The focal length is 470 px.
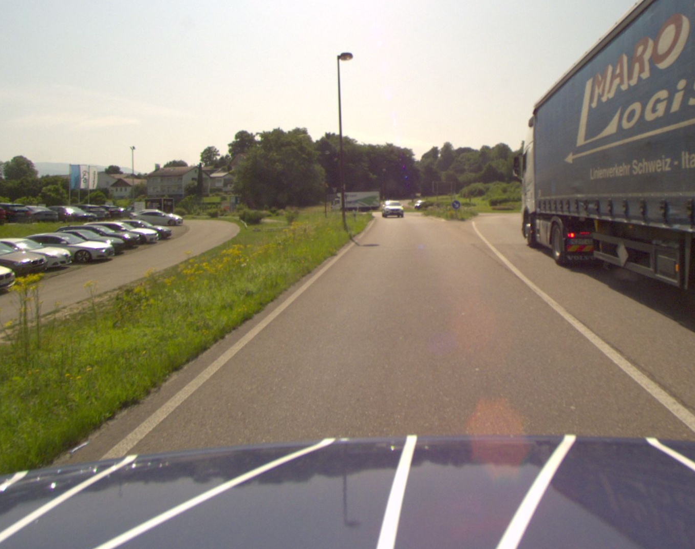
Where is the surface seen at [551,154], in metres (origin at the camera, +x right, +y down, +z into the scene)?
(4.51, -2.59, 9.47)

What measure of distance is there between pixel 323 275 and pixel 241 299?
323 centimetres

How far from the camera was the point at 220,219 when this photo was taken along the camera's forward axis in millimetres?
57305

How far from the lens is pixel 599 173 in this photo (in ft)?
22.0

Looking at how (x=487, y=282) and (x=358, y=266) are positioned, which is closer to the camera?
(x=487, y=282)

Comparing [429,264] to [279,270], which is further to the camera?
[429,264]

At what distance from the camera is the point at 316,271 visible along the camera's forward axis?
35.9ft

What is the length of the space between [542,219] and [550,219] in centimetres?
221

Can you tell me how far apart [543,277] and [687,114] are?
5.18 meters

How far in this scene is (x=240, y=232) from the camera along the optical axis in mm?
41287

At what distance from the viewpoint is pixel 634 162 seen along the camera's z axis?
17.8ft

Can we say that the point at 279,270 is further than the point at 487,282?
Yes

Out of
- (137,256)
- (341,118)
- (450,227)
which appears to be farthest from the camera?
(137,256)

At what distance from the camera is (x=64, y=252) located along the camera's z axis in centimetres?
2535

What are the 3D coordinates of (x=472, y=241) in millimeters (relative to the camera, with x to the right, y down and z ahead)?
(4643, -1176, 16529)

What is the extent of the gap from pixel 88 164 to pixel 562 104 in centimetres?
8139

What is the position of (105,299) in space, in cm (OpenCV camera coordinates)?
(-840, 74, 1840)

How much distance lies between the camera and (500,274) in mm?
9590

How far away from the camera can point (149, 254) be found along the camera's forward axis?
30.3 meters

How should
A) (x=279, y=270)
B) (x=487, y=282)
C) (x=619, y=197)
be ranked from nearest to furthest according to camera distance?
1. (x=619, y=197)
2. (x=487, y=282)
3. (x=279, y=270)

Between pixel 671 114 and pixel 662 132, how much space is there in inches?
11.0

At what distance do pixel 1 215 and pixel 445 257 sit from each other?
30.6 m

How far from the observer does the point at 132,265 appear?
2600 cm
